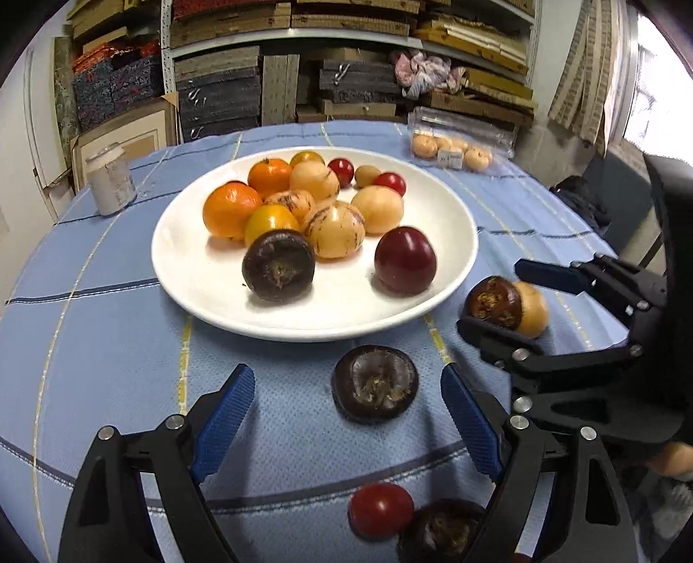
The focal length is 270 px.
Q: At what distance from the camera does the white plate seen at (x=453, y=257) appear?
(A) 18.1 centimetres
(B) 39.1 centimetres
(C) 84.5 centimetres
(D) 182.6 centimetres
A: (A) 18.1 centimetres
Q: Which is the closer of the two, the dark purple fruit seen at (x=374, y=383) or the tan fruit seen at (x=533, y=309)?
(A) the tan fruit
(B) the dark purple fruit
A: (B) the dark purple fruit
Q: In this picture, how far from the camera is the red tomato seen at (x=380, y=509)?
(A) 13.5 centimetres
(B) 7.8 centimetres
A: (B) 7.8 centimetres
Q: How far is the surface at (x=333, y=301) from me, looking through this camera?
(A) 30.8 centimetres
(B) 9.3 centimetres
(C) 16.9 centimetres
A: (C) 16.9 centimetres
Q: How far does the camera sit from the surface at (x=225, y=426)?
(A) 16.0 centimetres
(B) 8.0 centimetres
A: (B) 8.0 centimetres
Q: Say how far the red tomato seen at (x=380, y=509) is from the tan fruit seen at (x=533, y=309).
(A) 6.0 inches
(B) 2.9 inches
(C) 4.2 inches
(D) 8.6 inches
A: (A) 6.0 inches
